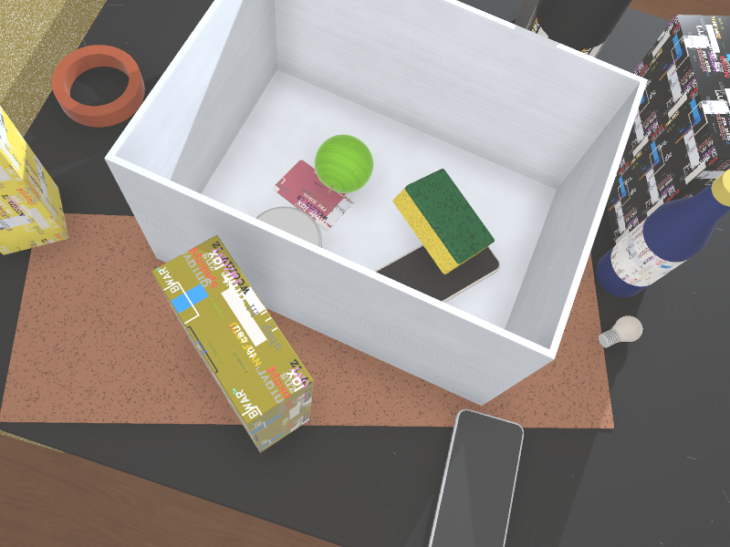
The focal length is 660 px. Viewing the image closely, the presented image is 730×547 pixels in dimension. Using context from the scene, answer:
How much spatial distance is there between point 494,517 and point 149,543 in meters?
1.060

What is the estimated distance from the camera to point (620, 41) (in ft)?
3.064

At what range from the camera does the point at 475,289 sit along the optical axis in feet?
2.532

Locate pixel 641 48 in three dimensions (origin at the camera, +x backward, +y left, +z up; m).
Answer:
(-0.933, -0.389, 0.317)

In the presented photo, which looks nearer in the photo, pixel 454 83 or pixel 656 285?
pixel 454 83

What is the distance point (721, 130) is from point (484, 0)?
17.01 inches

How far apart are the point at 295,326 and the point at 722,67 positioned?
51.4cm

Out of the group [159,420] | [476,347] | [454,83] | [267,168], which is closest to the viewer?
[476,347]

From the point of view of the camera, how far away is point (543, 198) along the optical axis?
824 mm

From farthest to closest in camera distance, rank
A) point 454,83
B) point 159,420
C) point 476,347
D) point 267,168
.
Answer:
1. point 267,168
2. point 454,83
3. point 159,420
4. point 476,347

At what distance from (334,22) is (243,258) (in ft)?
0.974

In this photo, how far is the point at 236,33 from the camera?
68.0 cm

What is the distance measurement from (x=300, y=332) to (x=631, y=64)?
23.57 inches

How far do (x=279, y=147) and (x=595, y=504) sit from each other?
54.4 cm

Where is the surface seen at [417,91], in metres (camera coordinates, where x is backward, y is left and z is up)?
(-0.777, -0.062, 0.214)

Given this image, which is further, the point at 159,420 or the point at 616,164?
the point at 159,420

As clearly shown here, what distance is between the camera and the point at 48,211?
0.688 meters

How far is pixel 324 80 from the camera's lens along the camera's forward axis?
83.3 cm

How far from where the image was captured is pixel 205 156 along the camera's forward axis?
0.744 meters

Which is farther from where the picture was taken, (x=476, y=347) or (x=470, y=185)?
(x=470, y=185)

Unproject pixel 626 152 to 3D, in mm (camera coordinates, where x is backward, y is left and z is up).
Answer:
(-782, -309, 143)

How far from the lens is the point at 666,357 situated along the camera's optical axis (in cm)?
77.1

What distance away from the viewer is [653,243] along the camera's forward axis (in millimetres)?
679
